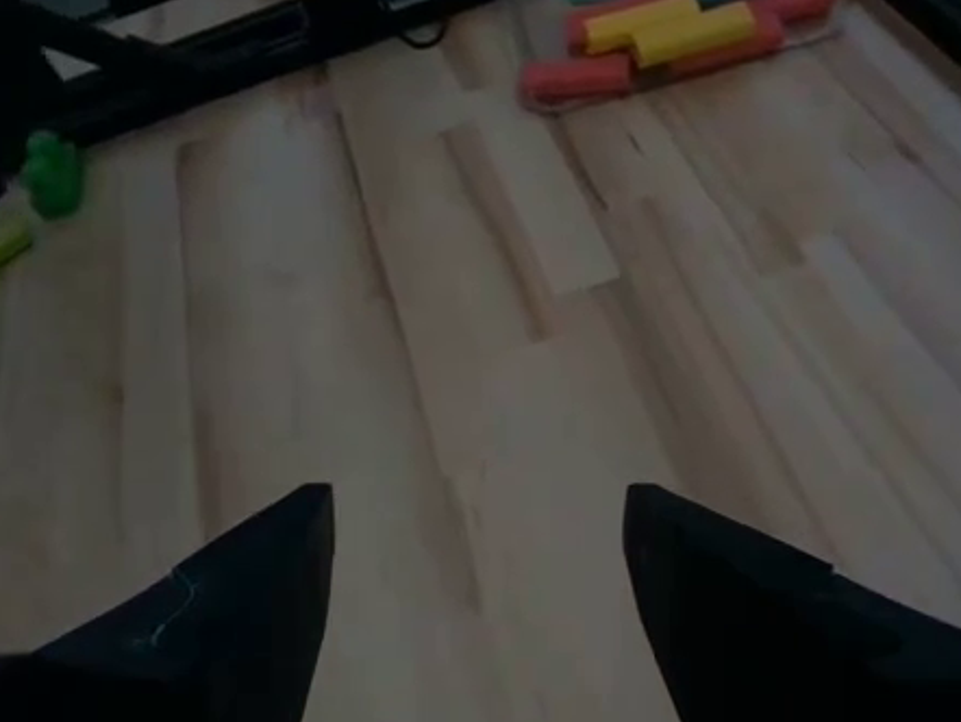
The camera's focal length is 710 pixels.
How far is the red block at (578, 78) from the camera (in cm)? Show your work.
Physical span ≈ 7.5 cm
Opposite edges: (520, 85), (630, 73)
Span in the image = sqrt((630 - 520)^2 + (85 - 73)^2) = 111 px
Distance from the camera = focal length * physical span / span in the image = 710 * 7.5 / 111 = 48.0 cm
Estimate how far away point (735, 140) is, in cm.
45.4
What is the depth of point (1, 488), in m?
0.439
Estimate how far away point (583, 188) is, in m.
0.461
